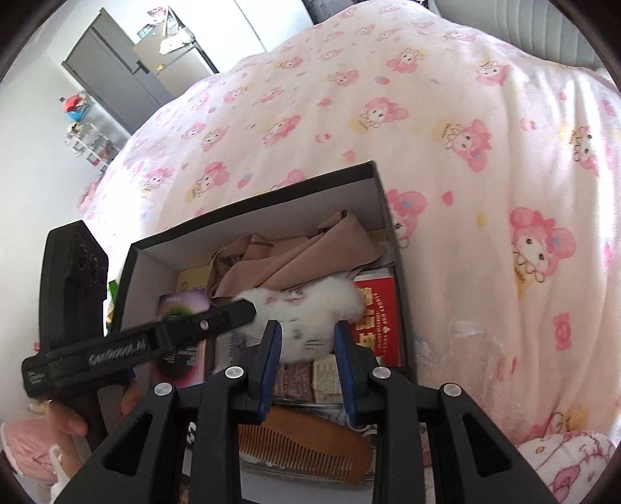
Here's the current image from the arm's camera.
Prompt: What's the depth of pixel (432, 367) in this frame?
Response: approx. 16.2 cm

Prompt: Say whether pixel (467, 224) is located less than 32 cm from the camera that shot this.
Response: yep

Prompt: From this vantage point, how far off is pixel (460, 137)?
Response: approx. 22.6 cm

Prompt: Tell me how far into the scene pixel (144, 149) sits, measured from the camera.
Response: approx. 61.3 cm

Prompt: pixel (268, 106) vs pixel (462, 281), which is further away
Response: pixel (268, 106)

Prompt: How far back from the lens is pixel (454, 311)?
Response: approx. 17.3 cm

